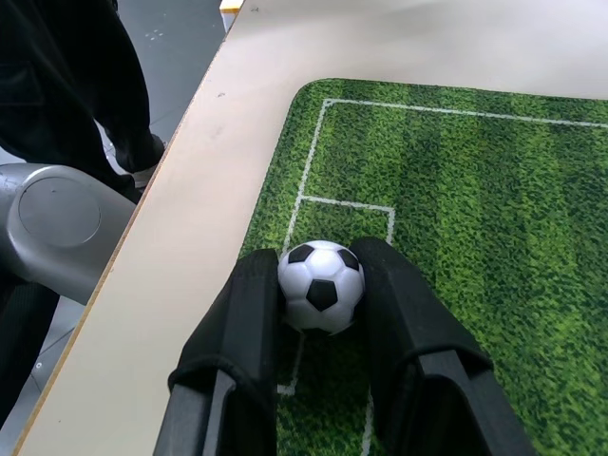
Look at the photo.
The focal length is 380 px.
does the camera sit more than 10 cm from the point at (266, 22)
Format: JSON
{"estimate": true}

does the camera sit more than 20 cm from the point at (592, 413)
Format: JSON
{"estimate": false}

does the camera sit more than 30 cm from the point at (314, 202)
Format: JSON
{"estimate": false}

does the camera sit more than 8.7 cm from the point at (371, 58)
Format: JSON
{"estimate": true}

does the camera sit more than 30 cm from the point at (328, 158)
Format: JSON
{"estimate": false}

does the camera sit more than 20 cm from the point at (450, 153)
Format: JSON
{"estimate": false}

